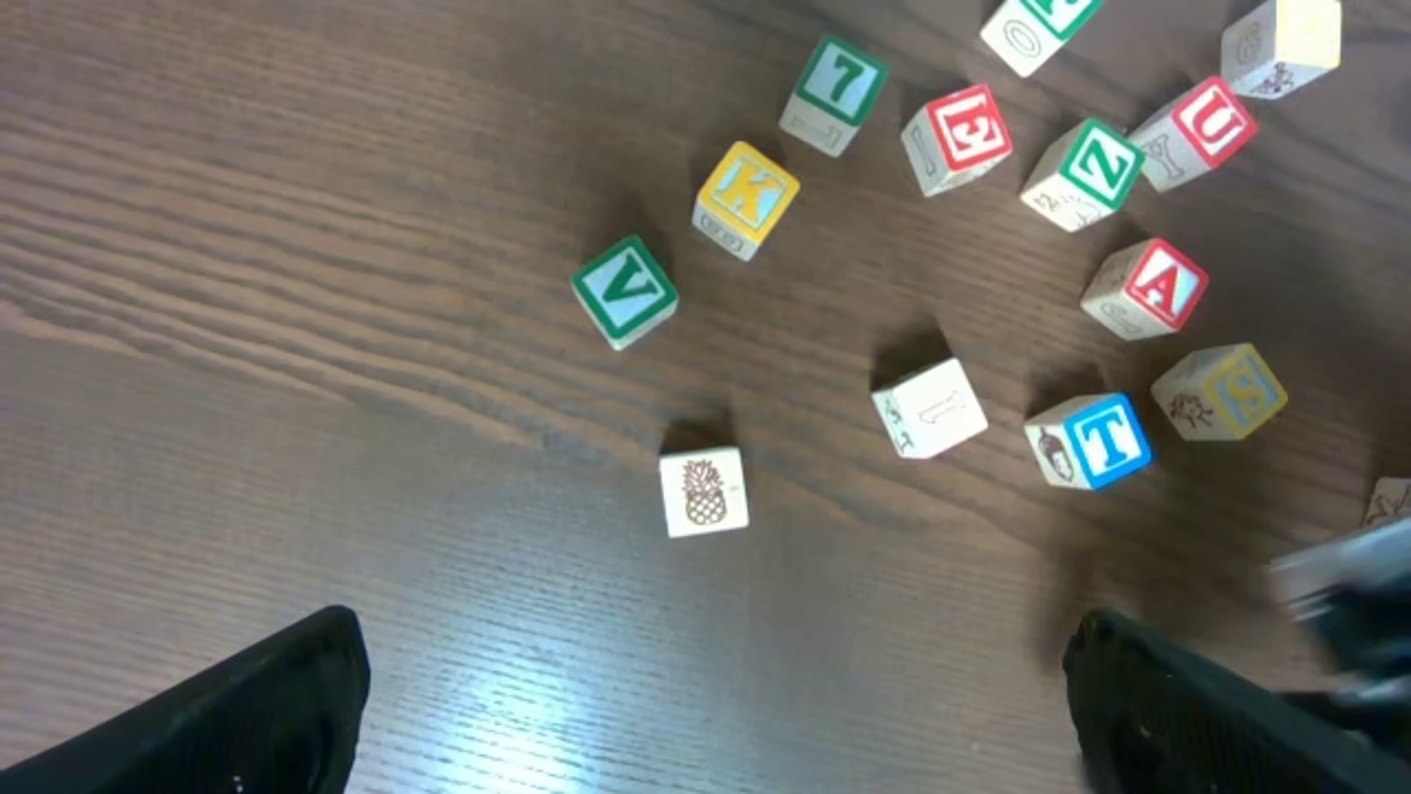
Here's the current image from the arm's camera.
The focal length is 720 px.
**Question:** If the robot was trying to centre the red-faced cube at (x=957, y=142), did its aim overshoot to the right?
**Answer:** no

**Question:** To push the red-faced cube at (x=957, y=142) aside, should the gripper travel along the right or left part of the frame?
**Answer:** right

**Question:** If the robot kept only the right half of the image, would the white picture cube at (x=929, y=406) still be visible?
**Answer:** yes

